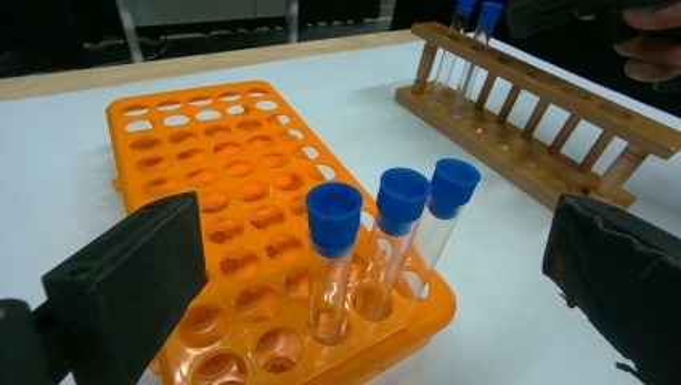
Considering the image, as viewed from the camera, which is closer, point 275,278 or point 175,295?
point 175,295

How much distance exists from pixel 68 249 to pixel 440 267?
0.775 feet

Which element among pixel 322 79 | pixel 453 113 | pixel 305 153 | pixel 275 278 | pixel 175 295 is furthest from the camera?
pixel 322 79

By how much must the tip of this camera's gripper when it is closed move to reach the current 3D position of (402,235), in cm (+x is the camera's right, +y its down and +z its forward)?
(1.1, 0.7, 0.5)

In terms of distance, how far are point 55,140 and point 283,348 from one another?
27.8cm

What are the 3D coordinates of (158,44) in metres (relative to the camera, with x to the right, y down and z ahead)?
(-0.983, -0.806, 1.867)

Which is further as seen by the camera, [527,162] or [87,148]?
[527,162]

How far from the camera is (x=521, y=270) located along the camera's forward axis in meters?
0.242

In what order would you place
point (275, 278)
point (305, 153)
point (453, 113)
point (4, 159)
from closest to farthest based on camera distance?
point (275, 278)
point (305, 153)
point (4, 159)
point (453, 113)

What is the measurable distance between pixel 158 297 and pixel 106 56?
214.4cm

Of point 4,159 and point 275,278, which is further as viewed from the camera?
point 4,159

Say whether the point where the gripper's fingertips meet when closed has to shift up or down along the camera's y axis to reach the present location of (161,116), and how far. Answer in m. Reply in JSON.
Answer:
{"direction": "up", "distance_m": 0.062}

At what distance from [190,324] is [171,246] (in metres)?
0.082

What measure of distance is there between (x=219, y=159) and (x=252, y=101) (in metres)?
0.076

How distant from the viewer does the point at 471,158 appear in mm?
337

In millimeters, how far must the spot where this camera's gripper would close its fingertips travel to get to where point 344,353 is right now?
61

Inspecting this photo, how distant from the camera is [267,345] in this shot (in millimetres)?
139

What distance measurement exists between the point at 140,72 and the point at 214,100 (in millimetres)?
231

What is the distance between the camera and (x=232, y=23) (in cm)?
207.7

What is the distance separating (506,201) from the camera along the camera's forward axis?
296mm

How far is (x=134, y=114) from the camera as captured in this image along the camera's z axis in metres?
0.246

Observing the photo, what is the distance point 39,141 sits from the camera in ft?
0.923

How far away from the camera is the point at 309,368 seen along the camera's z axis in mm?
131

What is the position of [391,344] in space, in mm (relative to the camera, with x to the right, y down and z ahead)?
(21, 62, 143)

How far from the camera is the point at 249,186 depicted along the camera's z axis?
8.00 inches

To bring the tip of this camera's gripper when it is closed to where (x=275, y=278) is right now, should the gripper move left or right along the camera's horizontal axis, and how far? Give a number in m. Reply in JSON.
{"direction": "left", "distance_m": 0.039}

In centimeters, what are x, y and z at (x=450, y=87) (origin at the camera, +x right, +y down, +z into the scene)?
(13.2, -12.7, 41.7)
